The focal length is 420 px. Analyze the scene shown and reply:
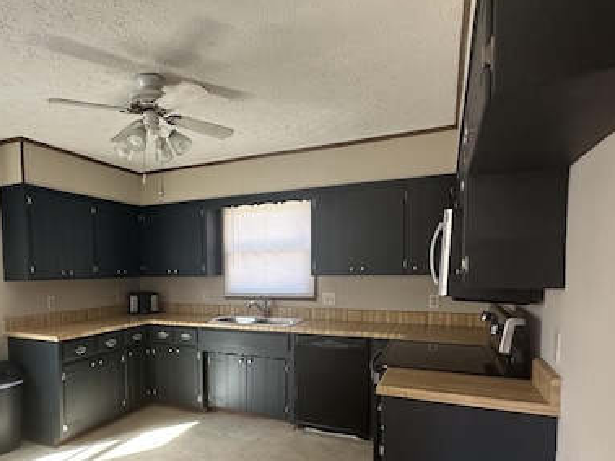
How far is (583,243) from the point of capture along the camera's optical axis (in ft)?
5.29

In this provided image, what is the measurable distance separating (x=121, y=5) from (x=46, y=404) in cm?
300

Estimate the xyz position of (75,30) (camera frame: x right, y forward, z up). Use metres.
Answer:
(-1.04, 1.88, 0.88)

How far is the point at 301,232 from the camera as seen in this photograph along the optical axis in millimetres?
4401

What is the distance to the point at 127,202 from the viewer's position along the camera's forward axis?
454 cm

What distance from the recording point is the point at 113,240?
425 cm

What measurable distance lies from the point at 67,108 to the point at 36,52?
0.79m

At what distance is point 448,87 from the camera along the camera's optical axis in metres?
2.96

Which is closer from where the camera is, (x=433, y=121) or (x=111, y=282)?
(x=433, y=121)

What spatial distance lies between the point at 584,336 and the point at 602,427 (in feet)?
1.04

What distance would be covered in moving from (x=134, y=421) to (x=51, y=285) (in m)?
1.56

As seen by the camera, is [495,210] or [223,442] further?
[223,442]

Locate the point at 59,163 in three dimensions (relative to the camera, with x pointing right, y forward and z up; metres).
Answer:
(-2.27, 3.64, 0.61)

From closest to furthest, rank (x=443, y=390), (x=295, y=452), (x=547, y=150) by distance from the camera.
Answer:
(x=547, y=150) → (x=443, y=390) → (x=295, y=452)

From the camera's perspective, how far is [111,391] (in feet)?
11.7

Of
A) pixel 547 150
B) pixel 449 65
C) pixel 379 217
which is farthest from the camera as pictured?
pixel 379 217

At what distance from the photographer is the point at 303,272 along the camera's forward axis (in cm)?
438

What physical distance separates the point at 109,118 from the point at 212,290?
2.26 meters

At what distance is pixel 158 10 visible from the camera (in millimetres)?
1818

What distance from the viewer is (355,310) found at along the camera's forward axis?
4169 millimetres

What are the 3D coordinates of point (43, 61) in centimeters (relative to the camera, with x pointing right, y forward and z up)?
(-136, 210, 86)

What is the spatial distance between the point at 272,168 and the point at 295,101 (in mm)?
1401

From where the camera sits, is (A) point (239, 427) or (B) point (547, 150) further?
(A) point (239, 427)
